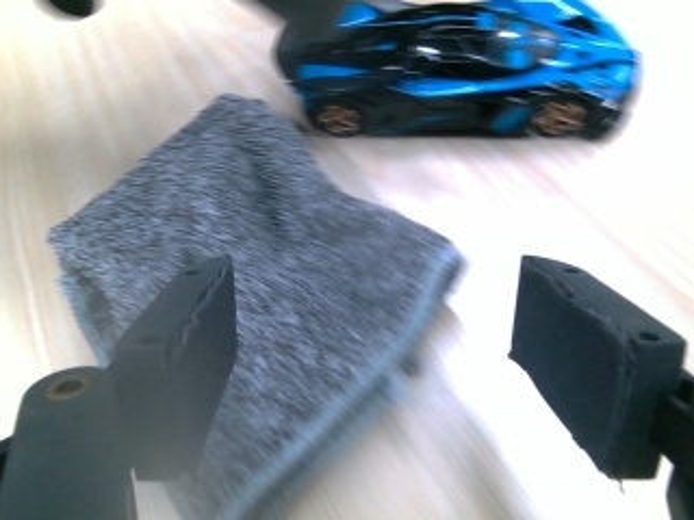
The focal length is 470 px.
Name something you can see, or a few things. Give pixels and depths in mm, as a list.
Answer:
- car [463,55]: 189 mm
- cloth [278,250]: 181 mm

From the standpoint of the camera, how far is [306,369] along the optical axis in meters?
0.156

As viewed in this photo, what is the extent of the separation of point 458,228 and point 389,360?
0.200ft

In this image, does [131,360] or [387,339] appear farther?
[387,339]

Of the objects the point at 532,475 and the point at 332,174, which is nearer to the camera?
the point at 532,475

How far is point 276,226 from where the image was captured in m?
0.186

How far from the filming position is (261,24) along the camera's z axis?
10.86 inches

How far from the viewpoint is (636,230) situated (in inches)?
6.73

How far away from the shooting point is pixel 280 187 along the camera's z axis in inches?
7.56

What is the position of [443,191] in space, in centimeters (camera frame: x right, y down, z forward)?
(3.9, -2.8, 19.3)

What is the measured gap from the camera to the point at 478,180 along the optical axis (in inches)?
7.60

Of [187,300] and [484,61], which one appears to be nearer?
[187,300]

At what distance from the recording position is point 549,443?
141 millimetres

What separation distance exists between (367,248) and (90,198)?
14.5 centimetres

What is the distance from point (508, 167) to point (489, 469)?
116 millimetres

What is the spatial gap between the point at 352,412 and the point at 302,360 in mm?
23

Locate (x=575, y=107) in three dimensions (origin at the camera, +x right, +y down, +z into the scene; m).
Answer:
(0.089, -0.060, 0.185)

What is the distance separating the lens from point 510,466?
0.457 ft
